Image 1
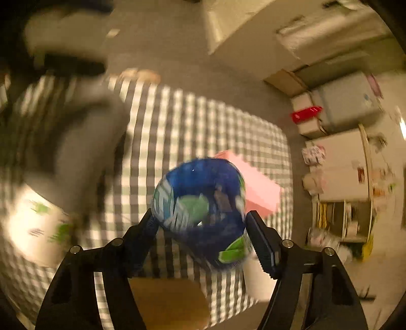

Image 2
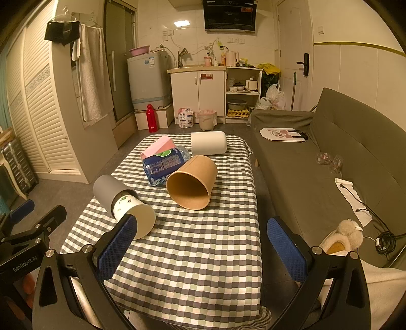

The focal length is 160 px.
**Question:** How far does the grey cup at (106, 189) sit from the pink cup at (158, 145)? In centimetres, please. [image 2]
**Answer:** Approx. 20 centimetres

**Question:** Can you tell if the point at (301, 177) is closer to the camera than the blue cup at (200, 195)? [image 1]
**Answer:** No

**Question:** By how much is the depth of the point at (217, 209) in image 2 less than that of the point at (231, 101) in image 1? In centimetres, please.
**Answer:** 68 centimetres

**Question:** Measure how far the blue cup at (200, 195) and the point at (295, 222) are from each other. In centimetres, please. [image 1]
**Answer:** Approx. 155 centimetres

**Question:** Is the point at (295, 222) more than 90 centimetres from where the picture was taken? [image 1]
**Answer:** Yes

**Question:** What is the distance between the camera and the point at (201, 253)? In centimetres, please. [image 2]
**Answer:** Approx. 23 centimetres

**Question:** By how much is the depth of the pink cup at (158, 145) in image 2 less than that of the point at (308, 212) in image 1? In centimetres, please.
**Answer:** 99 centimetres

